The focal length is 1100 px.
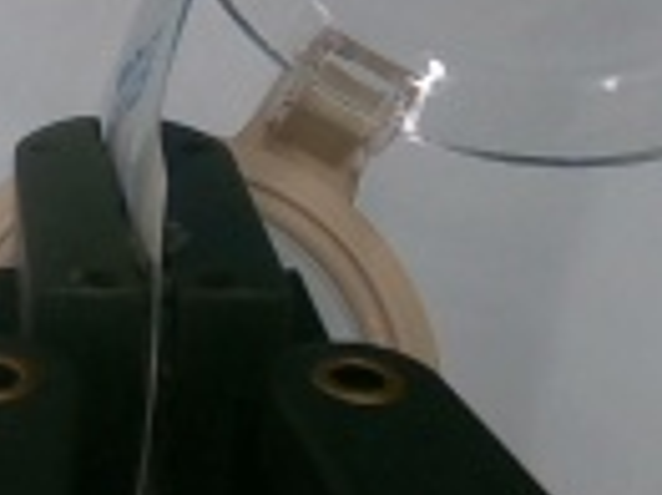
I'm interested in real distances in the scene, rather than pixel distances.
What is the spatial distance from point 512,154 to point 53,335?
0.086m

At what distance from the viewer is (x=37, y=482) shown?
6.7 cm

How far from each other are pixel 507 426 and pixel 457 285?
0.115 feet

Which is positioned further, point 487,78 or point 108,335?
point 487,78

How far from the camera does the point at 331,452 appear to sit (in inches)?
2.93

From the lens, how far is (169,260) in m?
0.095

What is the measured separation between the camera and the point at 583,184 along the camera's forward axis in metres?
0.299

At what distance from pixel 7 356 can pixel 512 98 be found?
95 millimetres

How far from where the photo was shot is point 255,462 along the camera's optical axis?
0.085 meters

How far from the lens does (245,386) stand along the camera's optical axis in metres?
0.090

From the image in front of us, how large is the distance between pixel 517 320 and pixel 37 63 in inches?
5.21

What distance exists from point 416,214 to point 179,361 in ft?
0.650

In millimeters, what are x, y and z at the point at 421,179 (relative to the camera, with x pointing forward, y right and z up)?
(286, 21, 17)

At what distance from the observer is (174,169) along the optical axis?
0.389 feet

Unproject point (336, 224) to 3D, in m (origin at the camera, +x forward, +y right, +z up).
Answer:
(0.173, 0.000, 0.003)

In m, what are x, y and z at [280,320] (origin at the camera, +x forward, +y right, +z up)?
(0.091, -0.004, -0.006)

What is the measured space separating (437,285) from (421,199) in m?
0.022

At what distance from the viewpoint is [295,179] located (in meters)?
0.173

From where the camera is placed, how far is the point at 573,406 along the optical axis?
28.3 cm
